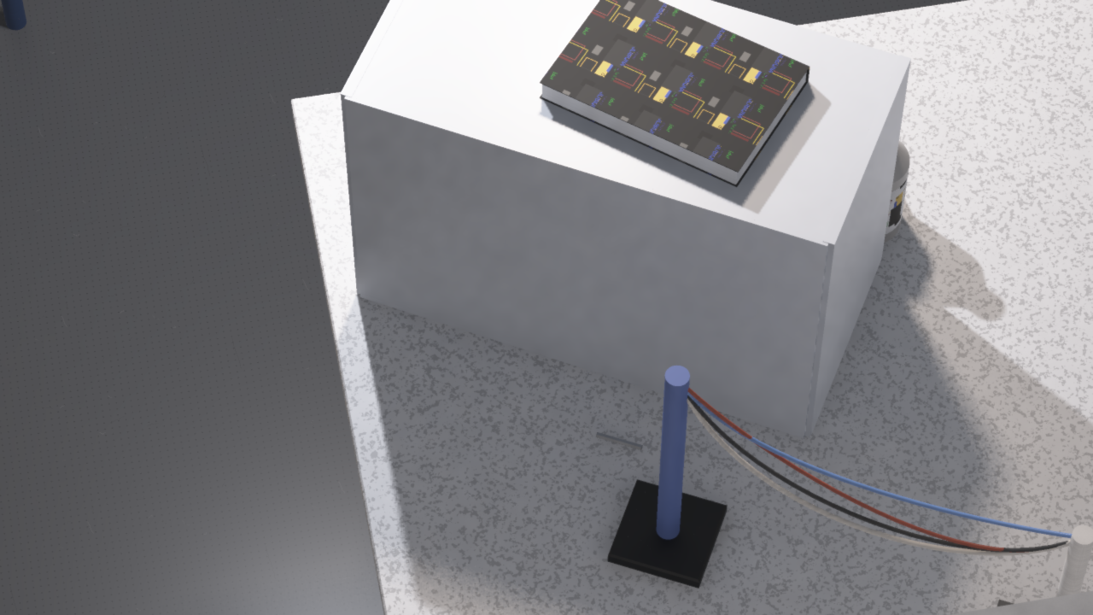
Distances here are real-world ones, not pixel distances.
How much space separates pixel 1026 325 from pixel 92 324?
4.381 feet

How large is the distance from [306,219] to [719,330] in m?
1.186

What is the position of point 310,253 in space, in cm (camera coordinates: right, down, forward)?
(-30.3, -7.0, 418.6)

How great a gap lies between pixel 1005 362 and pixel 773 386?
265 mm

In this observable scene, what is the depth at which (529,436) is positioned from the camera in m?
3.237

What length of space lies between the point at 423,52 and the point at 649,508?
495mm

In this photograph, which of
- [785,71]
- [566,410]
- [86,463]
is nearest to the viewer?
[785,71]

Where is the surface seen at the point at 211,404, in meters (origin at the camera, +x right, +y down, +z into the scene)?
(-0.417, 0.121, 4.054)

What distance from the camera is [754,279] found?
305.0 cm

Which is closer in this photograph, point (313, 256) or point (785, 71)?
point (785, 71)

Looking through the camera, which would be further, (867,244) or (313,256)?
(313,256)

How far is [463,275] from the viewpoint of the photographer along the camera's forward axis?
10.592 ft

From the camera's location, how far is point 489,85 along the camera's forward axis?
3072 mm

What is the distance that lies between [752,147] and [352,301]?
52.8cm

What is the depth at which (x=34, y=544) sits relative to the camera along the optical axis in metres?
3.939

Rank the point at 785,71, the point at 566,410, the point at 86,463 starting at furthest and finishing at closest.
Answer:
the point at 86,463 → the point at 566,410 → the point at 785,71

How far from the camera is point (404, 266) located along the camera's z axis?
3254mm

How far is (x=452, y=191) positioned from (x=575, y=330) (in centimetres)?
21.1

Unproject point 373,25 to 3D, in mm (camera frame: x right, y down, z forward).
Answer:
(-233, -381, 4401)

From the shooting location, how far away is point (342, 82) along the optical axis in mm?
4345

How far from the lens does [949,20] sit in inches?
139.47

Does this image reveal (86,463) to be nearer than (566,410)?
No

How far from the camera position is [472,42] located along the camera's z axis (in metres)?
3.102
